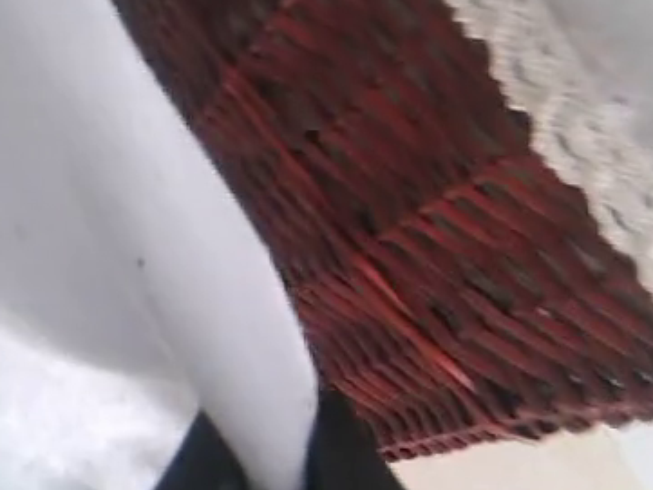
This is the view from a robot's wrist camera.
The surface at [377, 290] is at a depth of 33cm.
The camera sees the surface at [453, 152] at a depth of 27cm.
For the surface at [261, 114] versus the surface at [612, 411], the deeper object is the surface at [261, 114].
